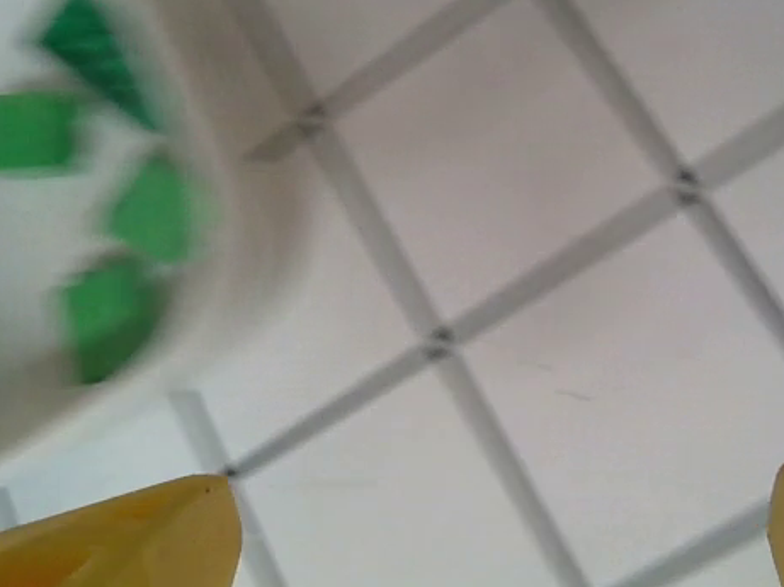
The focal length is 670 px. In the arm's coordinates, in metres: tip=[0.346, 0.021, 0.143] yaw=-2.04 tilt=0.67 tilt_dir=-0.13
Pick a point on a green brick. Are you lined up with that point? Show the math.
Green brick: pixel (109, 303)
Spot straight below the gripper: (602, 424)
Offset right in the image ~ -0.178 m
Offset up in the image ~ 0.046 m
Image right, in the arm's axes = (cos(yaw), sin(yaw)) = (cos(-2.04), sin(-2.04)) = (-0.452, -0.892)
Image up, in the arm's axes = (-sin(yaw), cos(yaw)) = (0.892, -0.452)
Move = offset right * image right + offset up * image up = -0.178 * (-0.452, -0.892) + 0.046 * (0.892, -0.452) = (0.121, 0.138) m
Goal = tip + move = (0.346, 0.021) + (0.121, 0.138) = (0.467, 0.159) m
Length of the move = sqrt(0.121**2 + 0.138**2) = 0.184 m
Lined up (within 0.02 m)? 0.184 >= 0.02, so no
